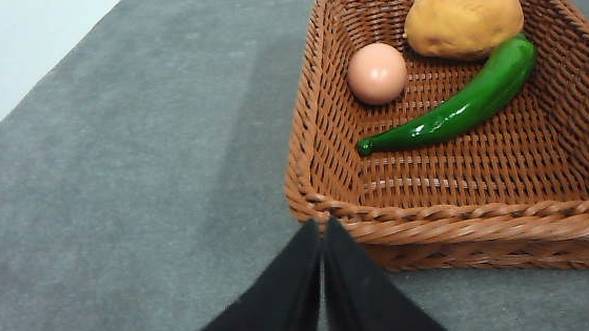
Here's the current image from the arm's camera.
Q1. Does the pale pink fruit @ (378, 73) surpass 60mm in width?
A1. no

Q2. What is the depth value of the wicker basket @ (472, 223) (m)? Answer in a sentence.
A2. The z-distance from the camera to the wicker basket @ (472, 223) is 0.193m.

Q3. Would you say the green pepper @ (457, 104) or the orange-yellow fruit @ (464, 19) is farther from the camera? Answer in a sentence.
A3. Of the green pepper @ (457, 104) and the orange-yellow fruit @ (464, 19), the more distant from the viewpoint is the orange-yellow fruit.

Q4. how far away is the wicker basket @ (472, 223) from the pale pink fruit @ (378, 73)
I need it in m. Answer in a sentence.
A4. A straight line from the pale pink fruit @ (378, 73) to the wicker basket @ (472, 223) would be 0.163m long.

